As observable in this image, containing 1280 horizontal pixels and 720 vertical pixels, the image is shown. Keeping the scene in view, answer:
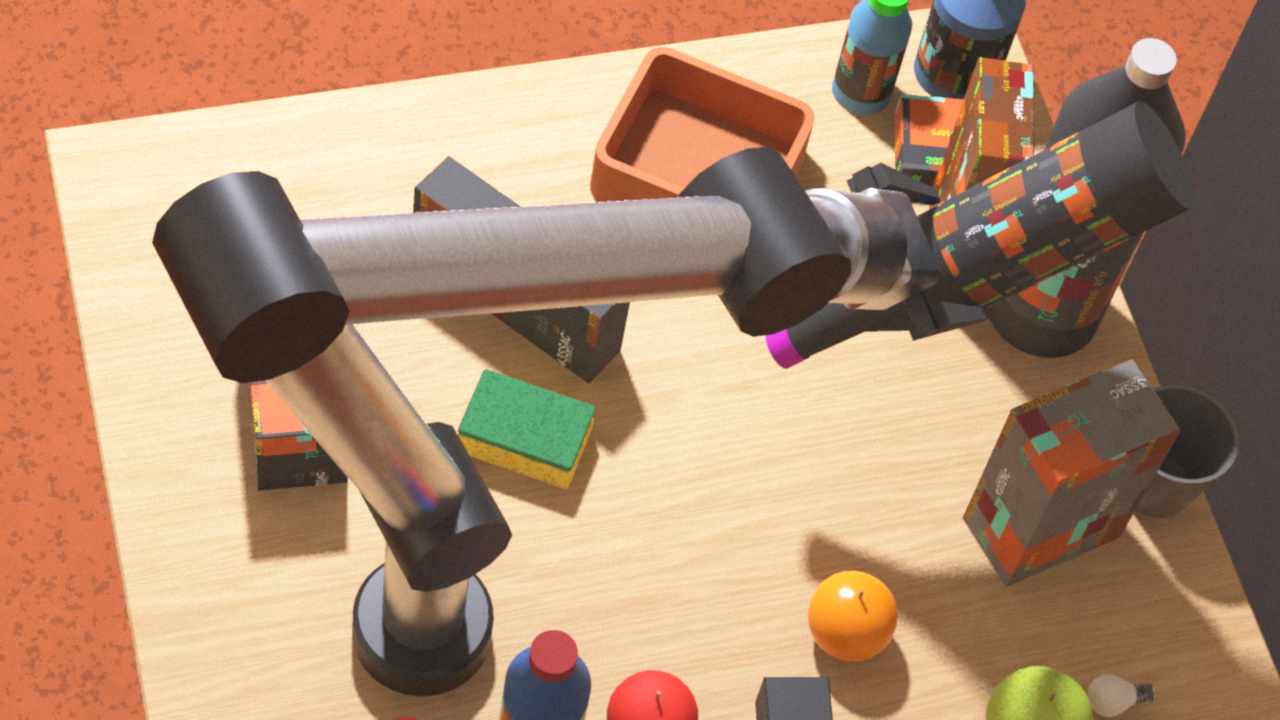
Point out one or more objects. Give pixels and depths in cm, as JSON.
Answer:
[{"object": "tray", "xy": [690, 127], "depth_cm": 204.5}]

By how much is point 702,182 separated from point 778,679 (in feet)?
1.45

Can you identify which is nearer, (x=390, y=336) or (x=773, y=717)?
(x=773, y=717)

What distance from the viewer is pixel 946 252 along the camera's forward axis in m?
1.70

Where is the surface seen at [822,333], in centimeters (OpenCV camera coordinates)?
(12.3, -1.8, 176.8)

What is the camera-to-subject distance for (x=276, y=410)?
1792mm

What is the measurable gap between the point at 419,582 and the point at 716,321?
0.42m

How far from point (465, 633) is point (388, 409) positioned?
343mm

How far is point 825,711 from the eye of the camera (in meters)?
1.75

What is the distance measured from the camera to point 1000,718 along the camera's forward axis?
5.762 ft

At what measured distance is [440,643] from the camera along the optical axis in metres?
1.75

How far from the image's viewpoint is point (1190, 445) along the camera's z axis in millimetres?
1913

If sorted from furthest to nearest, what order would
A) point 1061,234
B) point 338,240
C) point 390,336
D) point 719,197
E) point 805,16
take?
point 805,16 → point 390,336 → point 1061,234 → point 719,197 → point 338,240

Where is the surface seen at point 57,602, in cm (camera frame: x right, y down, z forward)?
(-55.4, 23.1, 249.1)

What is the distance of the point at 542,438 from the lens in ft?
6.08

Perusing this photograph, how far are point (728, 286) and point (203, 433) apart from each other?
559 mm

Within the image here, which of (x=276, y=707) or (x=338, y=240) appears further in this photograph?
(x=276, y=707)

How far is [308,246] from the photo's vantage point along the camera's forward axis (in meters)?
1.30
